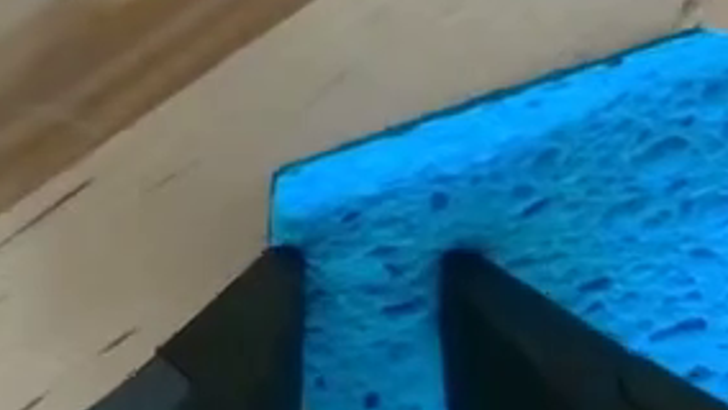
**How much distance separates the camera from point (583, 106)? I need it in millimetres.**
Maybe 113 millimetres.

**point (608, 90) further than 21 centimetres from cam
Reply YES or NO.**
NO.

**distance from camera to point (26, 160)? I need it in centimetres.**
It's roughly 10.2 centimetres from the lens.

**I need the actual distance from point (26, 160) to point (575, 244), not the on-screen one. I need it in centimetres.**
It's about 7.4 centimetres.

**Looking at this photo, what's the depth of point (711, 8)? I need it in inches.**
About 4.6 inches.

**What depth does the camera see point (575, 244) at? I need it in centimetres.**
Its depth is about 11.9 centimetres.

